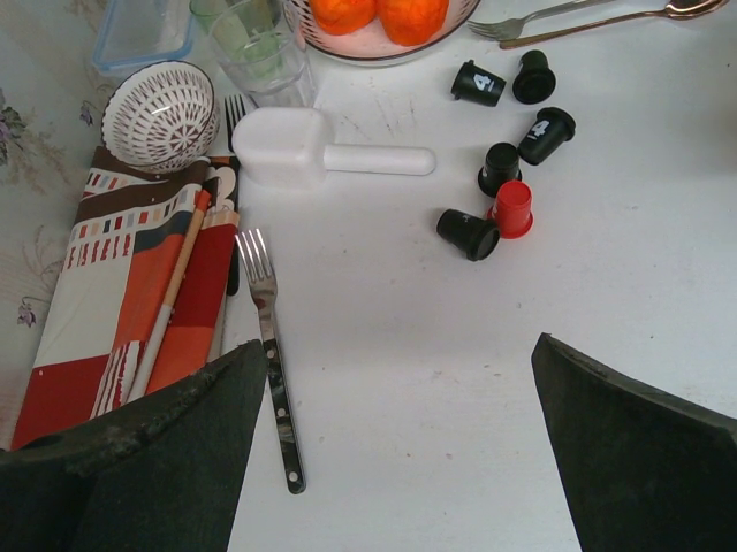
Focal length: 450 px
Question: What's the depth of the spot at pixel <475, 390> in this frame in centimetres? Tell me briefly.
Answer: It's 33.3 cm away.

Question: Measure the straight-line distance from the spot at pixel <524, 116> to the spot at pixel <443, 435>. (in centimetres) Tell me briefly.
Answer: Around 29.1 cm.

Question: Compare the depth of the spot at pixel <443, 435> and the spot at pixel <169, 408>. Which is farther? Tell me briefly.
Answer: The spot at pixel <443, 435>, by depth.

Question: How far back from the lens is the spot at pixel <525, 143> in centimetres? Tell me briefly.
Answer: Close to 37.8 cm.

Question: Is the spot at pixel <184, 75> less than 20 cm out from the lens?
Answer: No

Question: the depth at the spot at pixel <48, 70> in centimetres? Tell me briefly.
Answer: 44.7 cm, roughly.

